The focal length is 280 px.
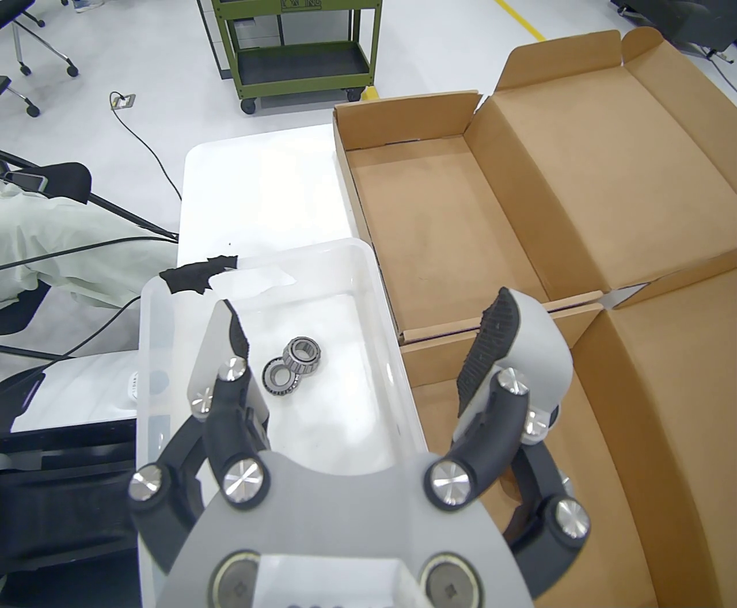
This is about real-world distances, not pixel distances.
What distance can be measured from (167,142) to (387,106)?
4.395ft

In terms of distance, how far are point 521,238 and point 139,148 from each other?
1.607 meters

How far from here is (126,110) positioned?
130.6cm

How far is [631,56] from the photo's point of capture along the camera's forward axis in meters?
0.328

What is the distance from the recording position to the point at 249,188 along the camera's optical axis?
1.260 feet

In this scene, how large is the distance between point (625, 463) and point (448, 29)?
235.0 centimetres

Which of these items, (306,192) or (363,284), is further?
(306,192)

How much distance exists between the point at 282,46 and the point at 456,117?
1445 millimetres

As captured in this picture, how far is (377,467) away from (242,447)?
0.230m

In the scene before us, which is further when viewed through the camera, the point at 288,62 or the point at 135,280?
the point at 288,62

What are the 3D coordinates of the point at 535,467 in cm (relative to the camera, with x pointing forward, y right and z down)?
(7.4, 4.9, 5.0)

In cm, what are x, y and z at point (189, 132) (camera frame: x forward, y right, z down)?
(124.7, -80.7, -75.5)

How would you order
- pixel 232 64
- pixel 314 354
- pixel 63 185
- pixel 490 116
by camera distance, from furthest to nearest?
pixel 232 64 > pixel 63 185 > pixel 490 116 > pixel 314 354

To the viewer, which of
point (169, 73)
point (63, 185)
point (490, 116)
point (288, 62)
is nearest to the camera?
point (490, 116)

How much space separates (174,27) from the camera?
5.378 feet

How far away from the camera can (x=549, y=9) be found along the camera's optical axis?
1.892m

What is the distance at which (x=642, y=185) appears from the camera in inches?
11.01

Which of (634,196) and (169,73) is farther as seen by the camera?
(169,73)

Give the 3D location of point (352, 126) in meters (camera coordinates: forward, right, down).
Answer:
(0.372, -0.013, -0.228)

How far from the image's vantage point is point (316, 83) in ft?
3.994

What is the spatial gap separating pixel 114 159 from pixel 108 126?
0.870ft

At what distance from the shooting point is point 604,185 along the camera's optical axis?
28.8cm

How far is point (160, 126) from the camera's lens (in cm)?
125.8
